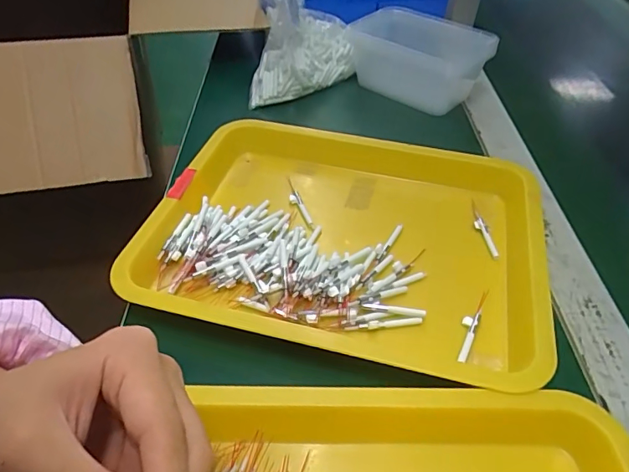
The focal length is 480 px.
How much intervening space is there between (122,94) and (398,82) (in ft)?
1.19

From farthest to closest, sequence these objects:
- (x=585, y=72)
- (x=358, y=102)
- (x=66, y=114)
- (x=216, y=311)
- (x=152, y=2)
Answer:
1. (x=585, y=72)
2. (x=152, y=2)
3. (x=358, y=102)
4. (x=66, y=114)
5. (x=216, y=311)

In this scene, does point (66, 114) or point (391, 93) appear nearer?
point (66, 114)

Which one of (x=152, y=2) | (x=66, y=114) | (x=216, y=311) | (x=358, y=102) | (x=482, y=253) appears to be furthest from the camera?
(x=152, y=2)

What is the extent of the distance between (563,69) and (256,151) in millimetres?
1677

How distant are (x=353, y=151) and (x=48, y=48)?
1.366ft

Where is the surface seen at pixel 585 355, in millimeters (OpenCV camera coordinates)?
(205, 90, 368)

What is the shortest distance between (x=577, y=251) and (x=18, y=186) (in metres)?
0.62

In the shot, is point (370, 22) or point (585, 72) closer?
point (370, 22)

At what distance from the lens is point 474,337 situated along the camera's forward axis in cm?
36.6

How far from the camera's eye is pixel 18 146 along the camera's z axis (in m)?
0.58

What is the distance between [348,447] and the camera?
0.31m

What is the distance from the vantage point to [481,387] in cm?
31.2

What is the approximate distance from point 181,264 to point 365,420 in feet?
0.66

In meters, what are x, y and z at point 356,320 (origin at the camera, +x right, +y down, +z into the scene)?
(0.032, 0.066, 0.374)

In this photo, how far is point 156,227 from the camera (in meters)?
0.41

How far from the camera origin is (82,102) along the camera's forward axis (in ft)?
1.97

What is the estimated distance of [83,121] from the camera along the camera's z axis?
23.66 inches

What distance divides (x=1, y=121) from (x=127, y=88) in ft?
0.50

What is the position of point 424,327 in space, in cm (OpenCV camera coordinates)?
(8.5, 7.1, 37.5)

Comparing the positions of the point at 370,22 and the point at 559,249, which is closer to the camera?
the point at 559,249

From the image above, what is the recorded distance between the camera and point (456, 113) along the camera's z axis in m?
0.62

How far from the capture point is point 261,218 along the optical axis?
1.482 ft
